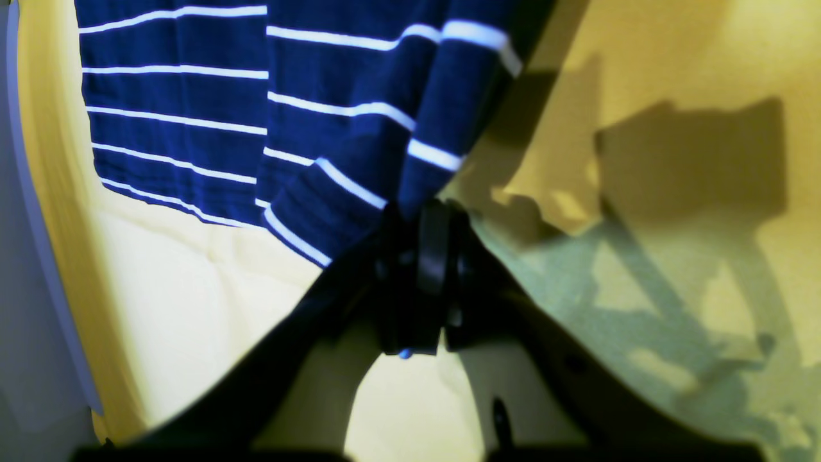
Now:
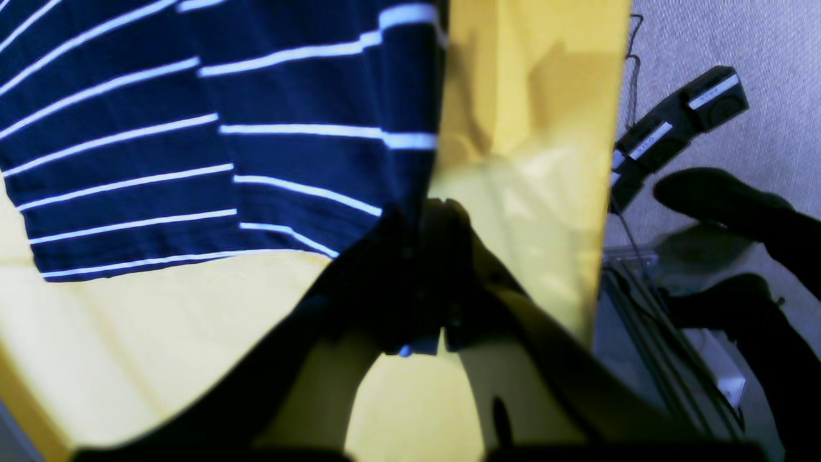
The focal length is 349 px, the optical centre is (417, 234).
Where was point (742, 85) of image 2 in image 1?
out of view
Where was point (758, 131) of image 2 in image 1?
out of view
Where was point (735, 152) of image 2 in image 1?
out of view
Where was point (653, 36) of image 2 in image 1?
out of view
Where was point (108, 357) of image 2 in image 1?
[225, 351]
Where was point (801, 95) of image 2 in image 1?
out of view
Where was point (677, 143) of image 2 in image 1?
out of view
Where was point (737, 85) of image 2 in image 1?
out of view
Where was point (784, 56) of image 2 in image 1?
out of view
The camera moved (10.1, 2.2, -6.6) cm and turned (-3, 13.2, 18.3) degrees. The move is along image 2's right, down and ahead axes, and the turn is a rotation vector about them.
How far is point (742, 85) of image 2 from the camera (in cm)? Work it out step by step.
Match in image 1: out of view, so can't triangulate
Depth ≈ 72.9 cm
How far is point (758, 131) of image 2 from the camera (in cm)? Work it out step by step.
Match in image 1: out of view, so can't triangulate
Depth ≈ 75.8 cm
